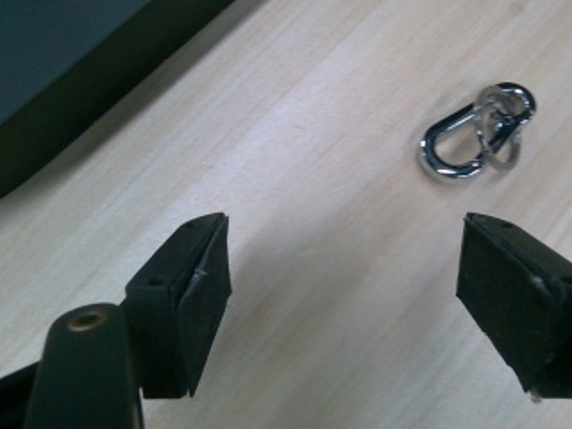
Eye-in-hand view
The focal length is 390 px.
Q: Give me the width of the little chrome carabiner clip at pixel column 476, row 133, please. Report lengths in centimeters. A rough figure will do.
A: 3 centimeters
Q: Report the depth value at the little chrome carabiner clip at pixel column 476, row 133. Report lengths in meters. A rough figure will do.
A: 0.14 meters
